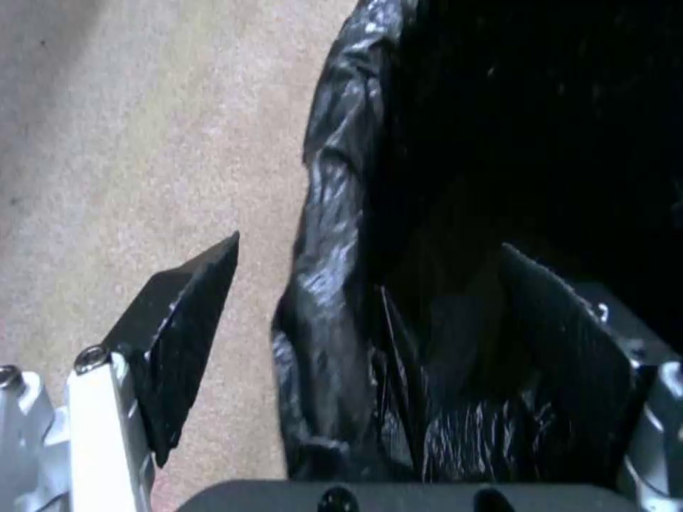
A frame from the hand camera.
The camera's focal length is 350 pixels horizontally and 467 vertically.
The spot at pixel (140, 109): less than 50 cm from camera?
yes

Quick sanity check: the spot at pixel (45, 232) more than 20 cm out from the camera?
yes

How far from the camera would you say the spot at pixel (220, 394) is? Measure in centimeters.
32.4 cm

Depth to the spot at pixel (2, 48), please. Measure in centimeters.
40.0 cm

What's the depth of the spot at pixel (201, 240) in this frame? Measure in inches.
14.2 in

